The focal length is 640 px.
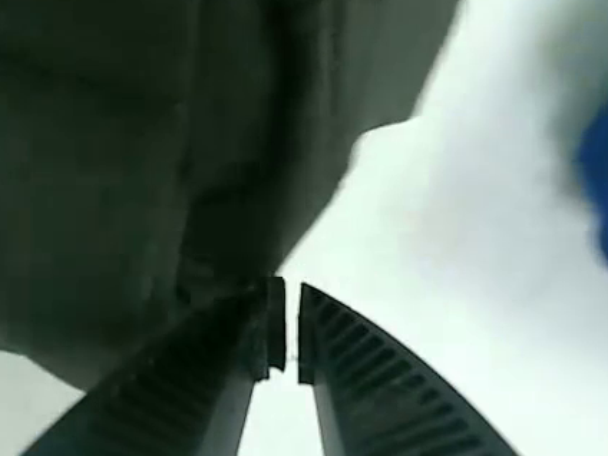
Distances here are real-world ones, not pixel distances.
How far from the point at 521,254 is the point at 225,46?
0.082 m

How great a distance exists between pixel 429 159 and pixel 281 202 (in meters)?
0.034

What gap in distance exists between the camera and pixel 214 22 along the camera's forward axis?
0.120 metres

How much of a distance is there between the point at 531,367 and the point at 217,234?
85 mm

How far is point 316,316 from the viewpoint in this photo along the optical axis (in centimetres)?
12.2

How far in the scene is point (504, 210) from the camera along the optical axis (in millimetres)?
145

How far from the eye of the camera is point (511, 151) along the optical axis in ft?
0.463

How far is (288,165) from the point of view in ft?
0.423

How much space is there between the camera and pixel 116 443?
0.087 metres

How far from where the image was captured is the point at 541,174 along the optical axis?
0.472 feet

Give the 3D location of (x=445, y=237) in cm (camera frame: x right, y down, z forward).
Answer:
(3.2, 0.2, 14.6)

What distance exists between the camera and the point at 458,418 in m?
0.091

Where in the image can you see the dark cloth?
(63,78)

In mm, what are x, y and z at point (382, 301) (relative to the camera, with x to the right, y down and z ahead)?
(18, 17, 149)

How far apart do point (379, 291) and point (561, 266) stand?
0.144 ft

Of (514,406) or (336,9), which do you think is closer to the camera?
(336,9)

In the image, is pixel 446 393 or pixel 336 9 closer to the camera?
pixel 446 393
